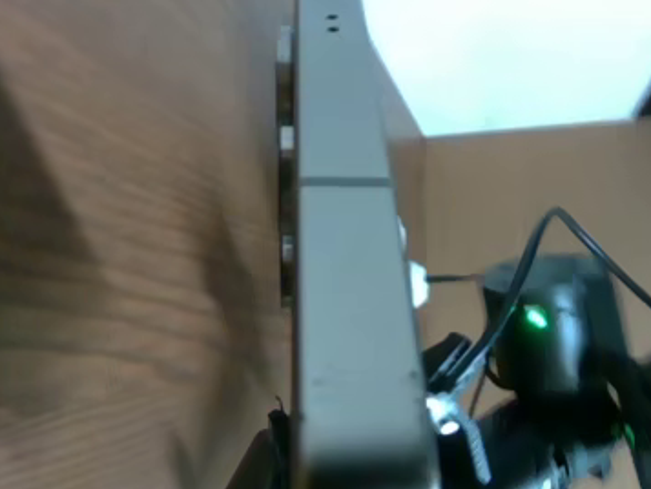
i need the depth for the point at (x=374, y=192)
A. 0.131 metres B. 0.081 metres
B.
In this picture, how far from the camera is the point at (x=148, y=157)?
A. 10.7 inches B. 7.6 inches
A.
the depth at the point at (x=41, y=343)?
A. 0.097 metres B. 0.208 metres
B.
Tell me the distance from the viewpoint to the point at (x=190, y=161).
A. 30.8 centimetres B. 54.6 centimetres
A.
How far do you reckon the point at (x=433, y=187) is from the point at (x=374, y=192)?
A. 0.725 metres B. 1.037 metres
B.
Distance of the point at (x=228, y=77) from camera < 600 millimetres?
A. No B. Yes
B.
